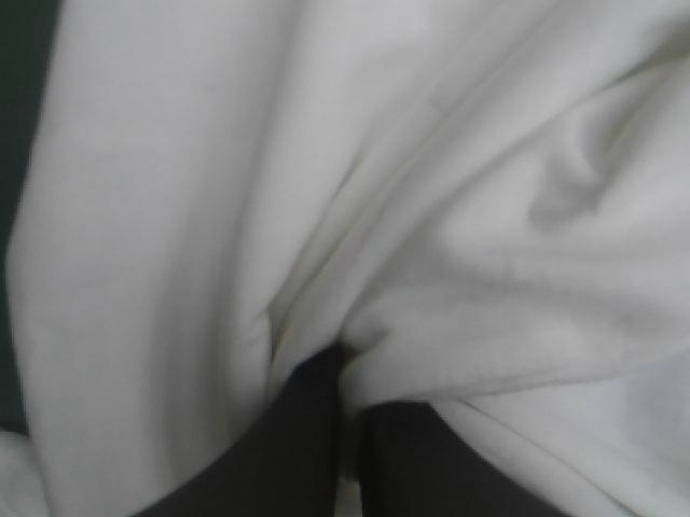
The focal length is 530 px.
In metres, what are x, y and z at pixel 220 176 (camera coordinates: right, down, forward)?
(-0.027, -0.013, 0.116)

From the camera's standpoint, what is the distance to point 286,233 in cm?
10.5

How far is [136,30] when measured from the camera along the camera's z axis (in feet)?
0.37

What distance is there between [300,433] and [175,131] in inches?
2.80

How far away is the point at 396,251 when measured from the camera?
0.10 metres

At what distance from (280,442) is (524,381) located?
41mm

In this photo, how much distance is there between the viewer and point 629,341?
0.09m

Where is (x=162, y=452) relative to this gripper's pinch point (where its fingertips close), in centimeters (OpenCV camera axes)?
(-4.4, 1.9, 0.3)

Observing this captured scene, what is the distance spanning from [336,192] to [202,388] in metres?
0.05

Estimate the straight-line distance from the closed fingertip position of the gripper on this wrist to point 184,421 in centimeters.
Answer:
3.9

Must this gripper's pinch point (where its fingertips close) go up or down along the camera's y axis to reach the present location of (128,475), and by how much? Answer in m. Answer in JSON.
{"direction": "down", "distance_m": 0.025}

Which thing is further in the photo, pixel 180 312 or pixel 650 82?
pixel 180 312

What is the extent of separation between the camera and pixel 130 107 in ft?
0.38

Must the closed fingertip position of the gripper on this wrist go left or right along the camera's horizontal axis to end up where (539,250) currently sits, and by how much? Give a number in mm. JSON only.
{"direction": "right", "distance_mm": 32}

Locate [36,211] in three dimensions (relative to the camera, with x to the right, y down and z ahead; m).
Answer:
(-0.067, -0.005, 0.118)

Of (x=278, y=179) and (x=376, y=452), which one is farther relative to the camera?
(x=278, y=179)

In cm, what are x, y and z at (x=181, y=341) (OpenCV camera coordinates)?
(-3.6, 2.4, 12.0)

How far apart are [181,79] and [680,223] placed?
0.326ft

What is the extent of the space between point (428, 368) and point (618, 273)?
35mm

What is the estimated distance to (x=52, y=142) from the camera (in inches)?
4.60

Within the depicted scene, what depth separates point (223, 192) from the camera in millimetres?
116

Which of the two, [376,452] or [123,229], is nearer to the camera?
[376,452]

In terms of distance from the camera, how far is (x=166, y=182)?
11.8 centimetres

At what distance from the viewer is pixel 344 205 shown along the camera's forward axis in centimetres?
10.6

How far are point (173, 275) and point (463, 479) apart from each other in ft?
0.26
